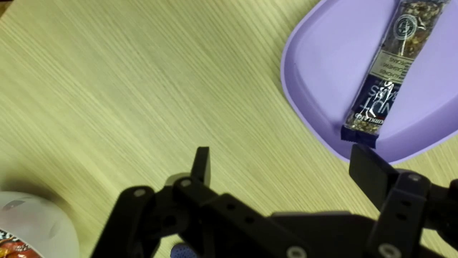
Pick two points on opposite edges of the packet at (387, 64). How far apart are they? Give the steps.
Actual span ≈ 3.2 cm
Edge pixels: (374, 58), (405, 74)
Span in the image = √((405 − 374)² + (74 − 58)²) = 35 px
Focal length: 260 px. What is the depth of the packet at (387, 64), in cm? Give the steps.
Depth = focal length × actual span ÷ span in the image = 260 × 3.2 ÷ 35 = 23.8 cm
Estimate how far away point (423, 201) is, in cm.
8.9
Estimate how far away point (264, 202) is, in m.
0.351
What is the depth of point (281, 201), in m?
0.348
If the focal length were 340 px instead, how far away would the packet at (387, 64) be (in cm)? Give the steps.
Depth = focal length × actual span ÷ span in the image = 340 × 3.2 ÷ 35 = 31.1 cm
